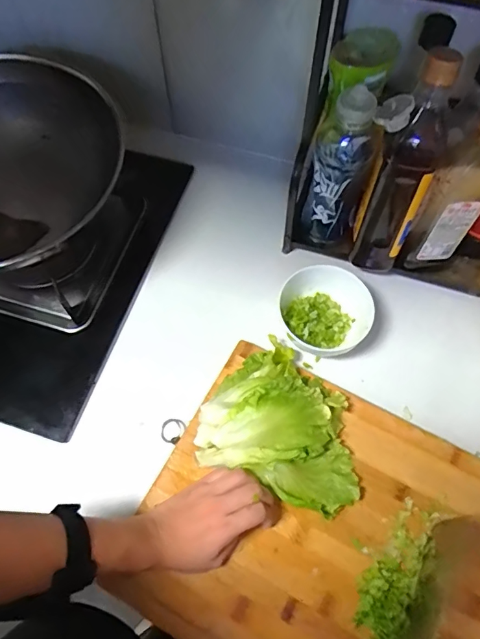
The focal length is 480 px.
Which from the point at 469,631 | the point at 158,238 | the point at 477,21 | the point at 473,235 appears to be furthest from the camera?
the point at 158,238

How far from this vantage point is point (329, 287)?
2.031ft

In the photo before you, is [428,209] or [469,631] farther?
[428,209]

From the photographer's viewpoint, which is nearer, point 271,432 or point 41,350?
point 271,432

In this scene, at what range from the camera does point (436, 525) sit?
494 mm

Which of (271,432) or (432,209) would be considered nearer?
(271,432)

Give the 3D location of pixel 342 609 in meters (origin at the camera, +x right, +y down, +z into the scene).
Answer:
(0.100, 0.285, 0.466)

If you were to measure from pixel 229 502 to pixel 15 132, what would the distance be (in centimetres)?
56.2

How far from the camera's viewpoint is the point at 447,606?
1.529 feet

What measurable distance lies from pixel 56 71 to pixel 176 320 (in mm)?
359

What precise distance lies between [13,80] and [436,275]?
606 mm

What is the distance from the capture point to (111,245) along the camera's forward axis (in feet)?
2.110

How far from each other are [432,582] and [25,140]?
0.746 meters

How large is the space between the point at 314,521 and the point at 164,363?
31.7cm

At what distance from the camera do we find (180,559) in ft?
1.508

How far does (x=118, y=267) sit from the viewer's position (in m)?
0.646

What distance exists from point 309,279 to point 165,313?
21.6 cm

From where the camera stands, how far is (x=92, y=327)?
2.025ft

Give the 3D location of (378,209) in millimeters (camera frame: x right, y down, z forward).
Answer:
(160, -128, 551)

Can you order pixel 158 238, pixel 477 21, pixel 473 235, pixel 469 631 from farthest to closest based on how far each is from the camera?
pixel 158 238, pixel 473 235, pixel 477 21, pixel 469 631

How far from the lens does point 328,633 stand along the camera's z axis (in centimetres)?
45.9

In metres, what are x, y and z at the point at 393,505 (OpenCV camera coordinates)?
(0.164, 0.198, 0.507)

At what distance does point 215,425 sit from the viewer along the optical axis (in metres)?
0.511
